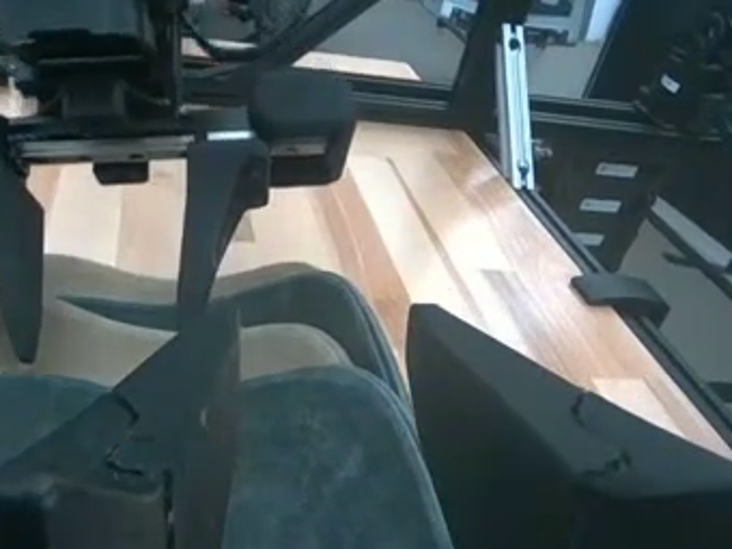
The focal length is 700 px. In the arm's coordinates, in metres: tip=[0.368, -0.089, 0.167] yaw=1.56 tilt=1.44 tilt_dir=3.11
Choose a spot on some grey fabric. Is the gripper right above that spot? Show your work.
Grey fabric: at (334, 515)
Where the gripper would land: below the image
Error right in the image ≈ 0.022 m
Error up in the image ≈ 0.055 m
Image right, in the arm's axes = (cos(yaw), sin(yaw)) = (cos(1.56), sin(1.56)) = (0.011, 1.000)
Image up, in the arm's axes = (-sin(yaw), cos(yaw)) = (-1.000, 0.011)
Move = error right · image right + error up · image up = 0.022 · (0.011, 1.000) + 0.055 · (-1.000, 0.011) = (-0.055, 0.023) m
Goal = tip + move = (0.368, -0.089) + (-0.055, 0.023) = (0.313, -0.066) m
Distance to move = √((-0.055)² + 0.023²) = 0.060 m
Lined up (within 0.02 m)? 0.060 ≥ 0.02, so no
